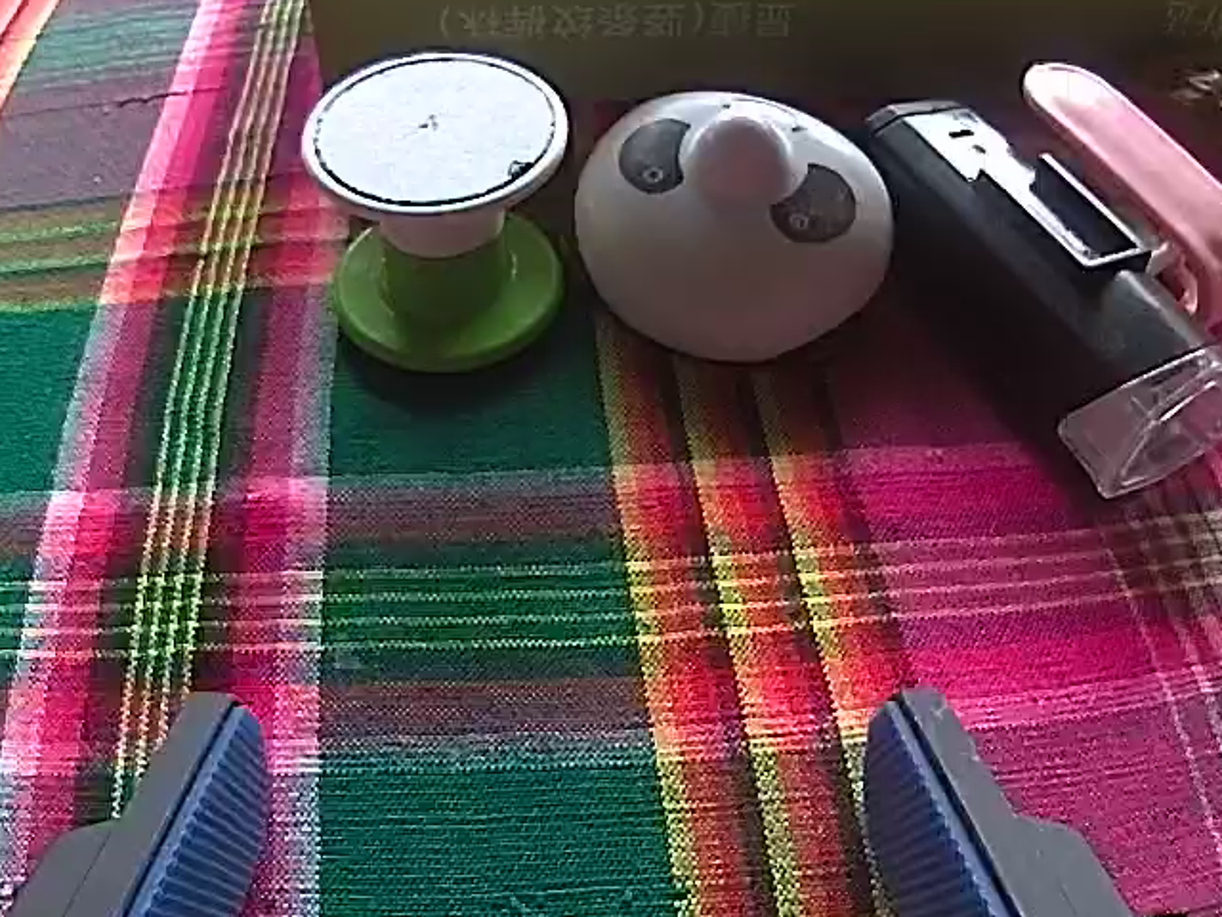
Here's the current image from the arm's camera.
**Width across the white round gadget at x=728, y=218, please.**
1.7 in

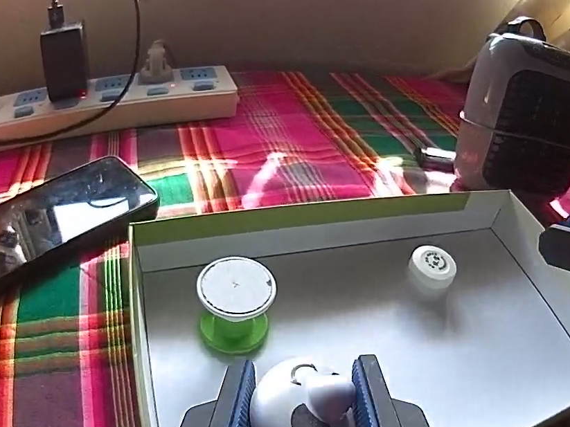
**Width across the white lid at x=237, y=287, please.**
1.3 in

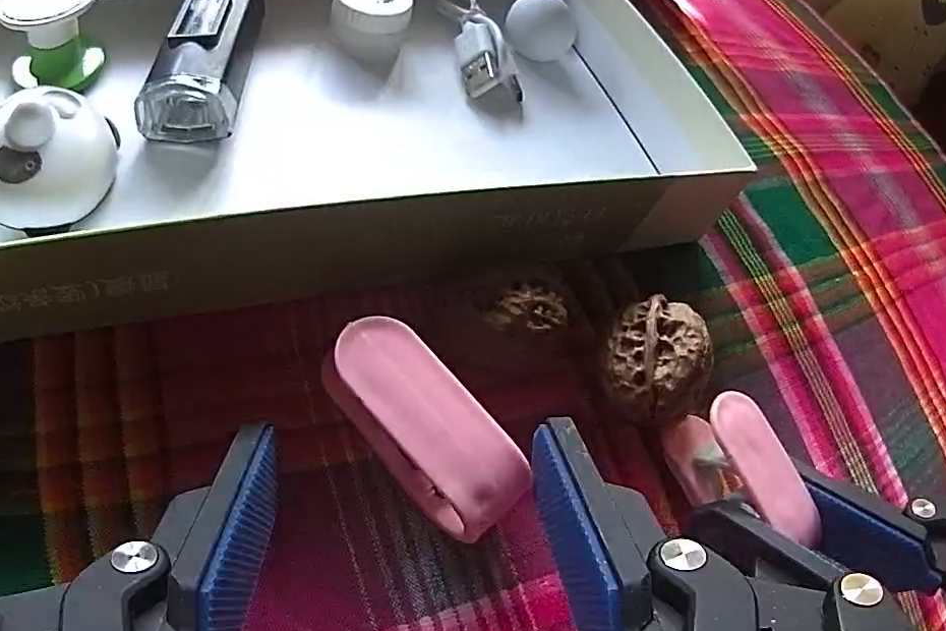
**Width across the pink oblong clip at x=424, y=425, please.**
0.8 in

